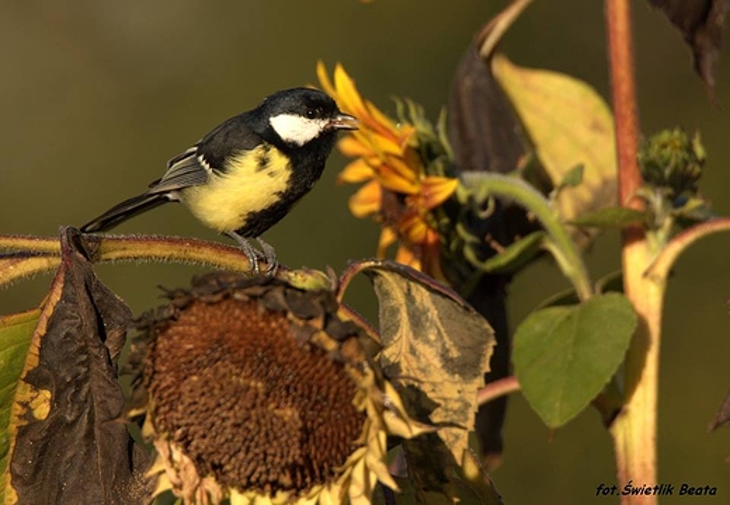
How long does the bird measure from end to end, in centimetres? -> roughly 14.7 centimeters
How much distance separates the camera from the sunflower near <390, 177>, in centimetres? -> roughly 83.9 centimeters
